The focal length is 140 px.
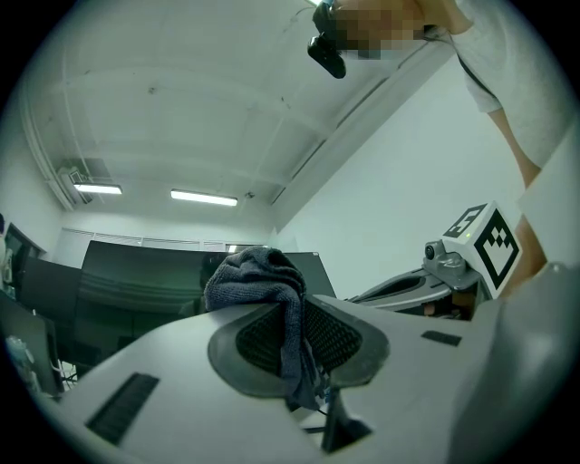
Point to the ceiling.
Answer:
(181,109)

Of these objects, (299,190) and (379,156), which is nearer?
(379,156)

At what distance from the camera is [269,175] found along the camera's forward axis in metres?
2.826

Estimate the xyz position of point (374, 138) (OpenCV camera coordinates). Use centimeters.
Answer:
(101.7, -113.4, 135.1)

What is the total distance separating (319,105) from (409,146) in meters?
1.551

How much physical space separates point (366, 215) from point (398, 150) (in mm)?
807

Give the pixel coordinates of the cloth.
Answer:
[258, 272]

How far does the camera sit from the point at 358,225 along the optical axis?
1522mm

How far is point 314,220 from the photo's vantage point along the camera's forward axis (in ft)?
7.083

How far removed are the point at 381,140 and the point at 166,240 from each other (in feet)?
12.116

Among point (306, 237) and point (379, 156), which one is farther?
point (306, 237)

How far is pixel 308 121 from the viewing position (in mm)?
1825

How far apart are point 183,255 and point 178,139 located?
270.1 cm

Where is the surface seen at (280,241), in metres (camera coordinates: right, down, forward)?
(-0.260, 0.258, 2.964)

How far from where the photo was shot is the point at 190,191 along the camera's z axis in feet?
6.160

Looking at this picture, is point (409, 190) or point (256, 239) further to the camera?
point (256, 239)

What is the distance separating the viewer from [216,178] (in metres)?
2.628

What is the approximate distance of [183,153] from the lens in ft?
6.200

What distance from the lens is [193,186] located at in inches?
101.96
